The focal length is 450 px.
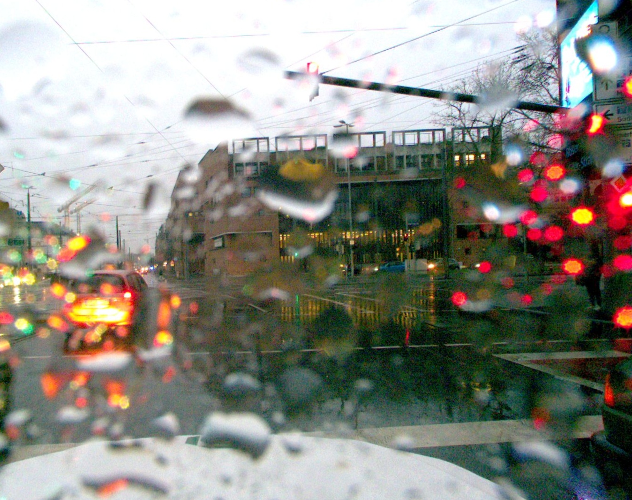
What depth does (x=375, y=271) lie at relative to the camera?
142ft

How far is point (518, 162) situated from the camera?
15.0m

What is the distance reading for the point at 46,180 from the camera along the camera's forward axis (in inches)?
388

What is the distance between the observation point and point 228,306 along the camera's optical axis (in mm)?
66860

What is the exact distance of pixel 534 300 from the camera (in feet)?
49.3

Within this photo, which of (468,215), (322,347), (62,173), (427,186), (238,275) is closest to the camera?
(322,347)

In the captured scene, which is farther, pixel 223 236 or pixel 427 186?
pixel 223 236

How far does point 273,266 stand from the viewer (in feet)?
218

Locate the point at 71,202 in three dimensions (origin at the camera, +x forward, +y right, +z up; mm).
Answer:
(10277, -6065, 1181)

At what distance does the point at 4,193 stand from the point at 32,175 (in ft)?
2.54

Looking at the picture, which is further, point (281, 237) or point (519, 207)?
point (281, 237)

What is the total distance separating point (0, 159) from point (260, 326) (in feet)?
24.1

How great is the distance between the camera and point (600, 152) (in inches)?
557

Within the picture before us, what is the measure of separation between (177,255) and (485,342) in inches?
2828

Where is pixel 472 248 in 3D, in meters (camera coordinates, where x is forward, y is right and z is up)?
(70.74, 20.95, 0.08)

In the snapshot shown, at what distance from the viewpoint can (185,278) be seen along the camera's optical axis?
226 ft

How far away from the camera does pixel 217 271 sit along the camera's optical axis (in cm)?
7037

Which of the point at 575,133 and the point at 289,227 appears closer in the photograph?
the point at 575,133

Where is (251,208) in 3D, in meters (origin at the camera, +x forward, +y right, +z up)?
(66.32, -9.86, 6.00)

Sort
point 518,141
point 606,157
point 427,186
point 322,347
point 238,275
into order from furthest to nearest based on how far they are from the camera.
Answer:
point 238,275 → point 427,186 → point 518,141 → point 606,157 → point 322,347

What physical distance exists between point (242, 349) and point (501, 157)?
10.8m

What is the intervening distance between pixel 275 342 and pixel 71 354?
13.6 feet

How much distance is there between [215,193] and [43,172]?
62.8 meters
